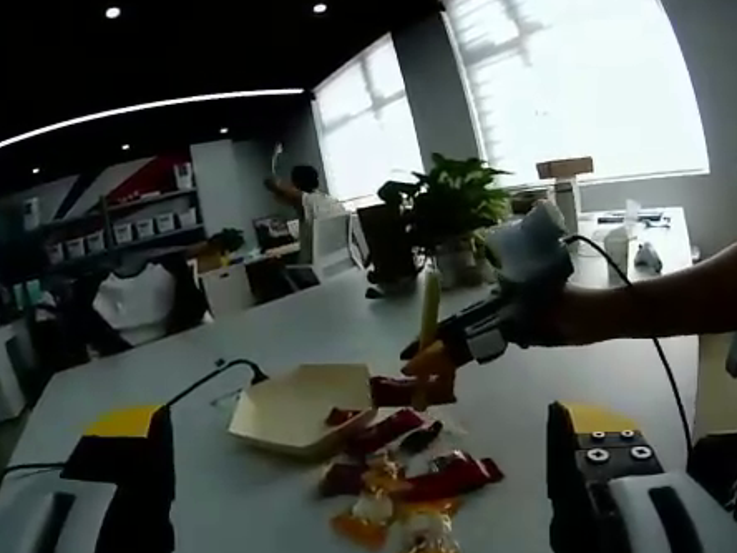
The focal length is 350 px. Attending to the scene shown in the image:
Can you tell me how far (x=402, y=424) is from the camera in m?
0.38

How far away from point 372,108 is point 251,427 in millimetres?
3531

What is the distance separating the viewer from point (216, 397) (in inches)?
20.90

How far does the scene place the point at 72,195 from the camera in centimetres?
357.2

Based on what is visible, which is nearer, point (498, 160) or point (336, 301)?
point (336, 301)

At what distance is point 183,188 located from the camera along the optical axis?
4362 mm

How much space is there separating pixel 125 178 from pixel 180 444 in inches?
202.36

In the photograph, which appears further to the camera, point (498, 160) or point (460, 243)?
point (498, 160)

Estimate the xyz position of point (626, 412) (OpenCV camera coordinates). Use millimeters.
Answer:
(279, 152, 280)

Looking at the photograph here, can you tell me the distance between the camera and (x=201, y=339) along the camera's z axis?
0.88 m

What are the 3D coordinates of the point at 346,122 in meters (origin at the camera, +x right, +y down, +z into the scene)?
(-0.254, -1.766, 3.724)

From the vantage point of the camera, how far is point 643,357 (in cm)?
35.6

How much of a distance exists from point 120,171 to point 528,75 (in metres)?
5.17

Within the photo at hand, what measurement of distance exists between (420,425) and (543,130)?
2.36m

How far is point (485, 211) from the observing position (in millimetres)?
913

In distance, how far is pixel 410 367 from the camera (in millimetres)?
309

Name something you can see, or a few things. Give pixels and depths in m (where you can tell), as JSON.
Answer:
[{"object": "black cable", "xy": [200, 382]}, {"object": "container", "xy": [291, 412], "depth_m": 0.459}, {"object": "packet", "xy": [415, 389], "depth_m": 0.322}, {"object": "potted plant", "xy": [458, 201], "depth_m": 0.875}]

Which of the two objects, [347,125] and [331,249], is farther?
[347,125]
